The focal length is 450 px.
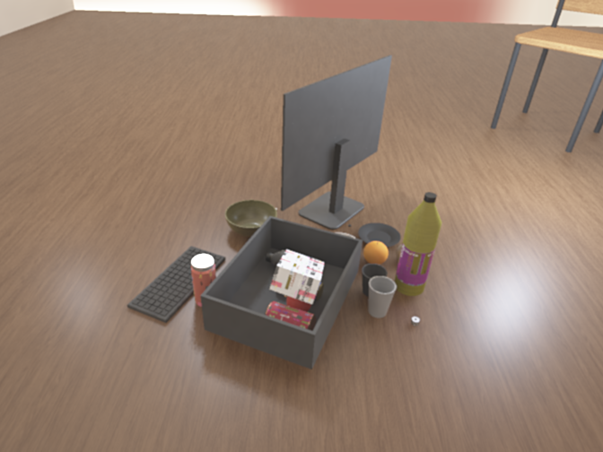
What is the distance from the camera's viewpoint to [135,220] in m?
1.556

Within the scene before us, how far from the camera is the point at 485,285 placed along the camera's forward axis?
1355mm

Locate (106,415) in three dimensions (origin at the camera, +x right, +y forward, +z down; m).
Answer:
(-0.418, 0.939, 0.407)

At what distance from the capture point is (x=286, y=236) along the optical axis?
1.403 meters

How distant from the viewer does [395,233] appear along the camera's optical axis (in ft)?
5.046

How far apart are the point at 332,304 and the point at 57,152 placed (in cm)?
156.0

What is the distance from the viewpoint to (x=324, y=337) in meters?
1.119

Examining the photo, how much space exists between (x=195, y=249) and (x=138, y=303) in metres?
0.273

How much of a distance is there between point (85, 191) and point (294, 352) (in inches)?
44.59

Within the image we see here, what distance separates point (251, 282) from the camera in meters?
1.312

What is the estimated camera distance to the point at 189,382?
3.345 feet

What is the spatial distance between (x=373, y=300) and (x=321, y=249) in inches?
10.26

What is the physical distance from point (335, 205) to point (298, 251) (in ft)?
0.910

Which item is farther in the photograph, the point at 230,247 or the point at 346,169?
the point at 346,169

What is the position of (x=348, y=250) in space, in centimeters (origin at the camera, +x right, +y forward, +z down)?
(14.0, 134.1, 7.4)

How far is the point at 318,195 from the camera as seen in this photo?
5.748 ft

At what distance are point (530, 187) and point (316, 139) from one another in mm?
1030

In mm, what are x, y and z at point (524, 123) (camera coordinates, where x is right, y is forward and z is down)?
(1220, 2502, -563)

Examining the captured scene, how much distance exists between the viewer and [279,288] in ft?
3.530
